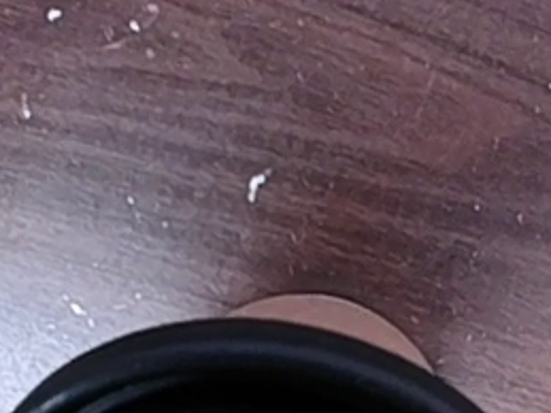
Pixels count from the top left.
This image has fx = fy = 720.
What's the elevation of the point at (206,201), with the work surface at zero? Its height is 0.0 centimeters.
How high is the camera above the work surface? It's 17.2 centimeters up.
